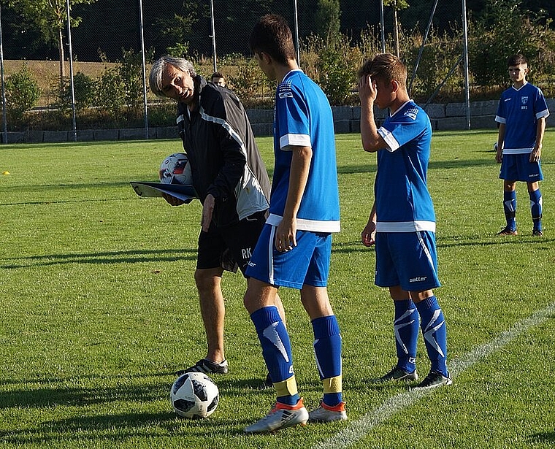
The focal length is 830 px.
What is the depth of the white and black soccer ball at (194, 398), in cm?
411.7
